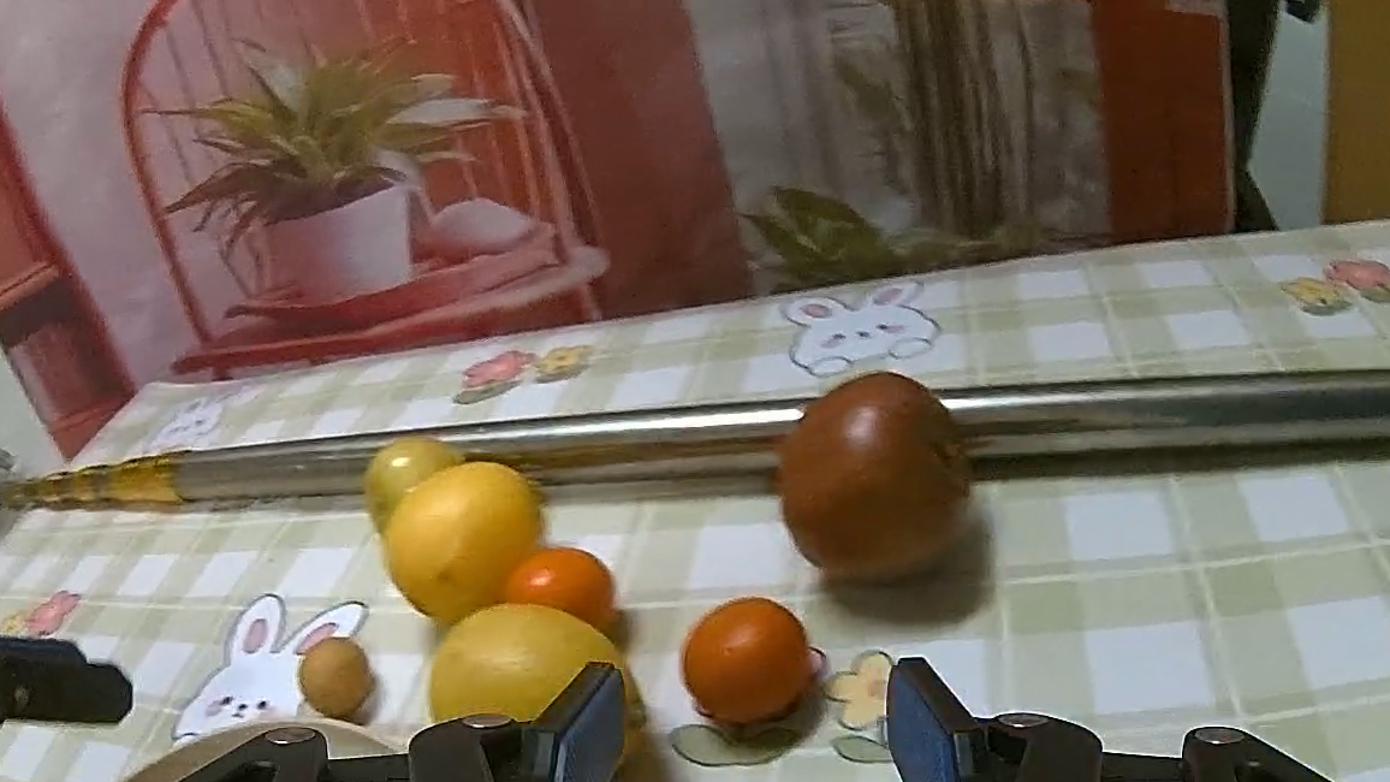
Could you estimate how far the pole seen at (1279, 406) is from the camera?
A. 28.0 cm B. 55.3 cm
A.
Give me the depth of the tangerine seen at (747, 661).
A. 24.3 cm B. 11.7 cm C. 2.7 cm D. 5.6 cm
A.
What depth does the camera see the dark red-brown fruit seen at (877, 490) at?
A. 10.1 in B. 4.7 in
A.
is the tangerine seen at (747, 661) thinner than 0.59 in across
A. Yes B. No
B.
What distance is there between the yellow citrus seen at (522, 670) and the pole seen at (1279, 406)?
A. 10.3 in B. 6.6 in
A.
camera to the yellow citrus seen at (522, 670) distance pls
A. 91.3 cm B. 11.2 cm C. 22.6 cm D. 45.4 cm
C.
